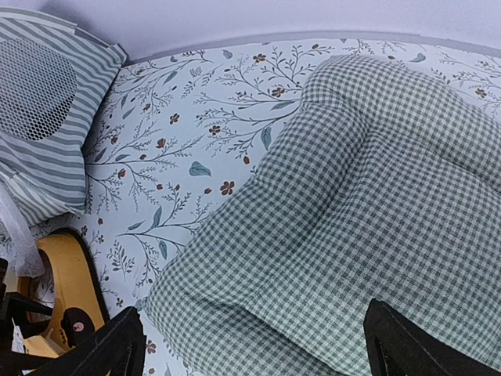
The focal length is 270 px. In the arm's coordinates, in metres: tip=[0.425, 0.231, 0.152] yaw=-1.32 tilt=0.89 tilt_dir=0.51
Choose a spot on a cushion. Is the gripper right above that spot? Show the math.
Cushion: at (376, 204)
Spot straight below the gripper: (294, 309)
Error right in the picture ≈ 0.065 m
Error up in the picture ≈ 0.067 m
Picture right, in the arm's axes = (cos(yaw), sin(yaw)) = (cos(-1.32), sin(-1.32)) = (0.248, -0.969)
Picture up, in the arm's axes = (-sin(yaw), cos(yaw)) = (0.969, 0.248)
Move = error right * picture right + error up * picture up = 0.065 * (0.248, -0.969) + 0.067 * (0.969, 0.248) = (0.081, -0.046) m
Target = tip + move = (0.425, 0.231) + (0.081, -0.046) = (0.506, 0.185) m
Distance to move = sqrt(0.081^2 + (-0.046)^2) = 0.093 m
Lined up (within 0.02 m)? 0.093 >= 0.02, so no
